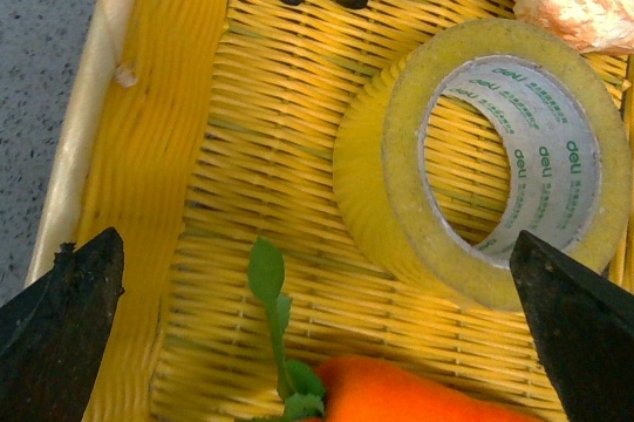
**Suppose two grippers wait at opposite side edges of the image. Which one, right or left, has the longer reach to the yellow basket at (215, 90)?**
right

**If I push the tape at (553, 114) from its right side, will it move away from the centre or toward the centre of the photo?**
toward the centre

